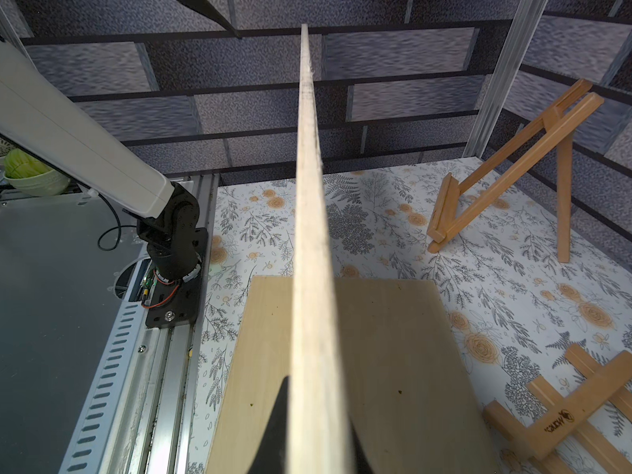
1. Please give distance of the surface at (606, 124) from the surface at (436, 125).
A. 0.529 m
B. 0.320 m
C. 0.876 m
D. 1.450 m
B
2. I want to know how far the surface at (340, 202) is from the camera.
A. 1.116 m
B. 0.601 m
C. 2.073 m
B
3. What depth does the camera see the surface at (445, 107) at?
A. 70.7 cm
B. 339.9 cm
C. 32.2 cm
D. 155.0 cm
A
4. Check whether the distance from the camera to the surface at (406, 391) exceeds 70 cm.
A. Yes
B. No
B
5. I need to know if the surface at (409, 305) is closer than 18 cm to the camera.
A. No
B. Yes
A
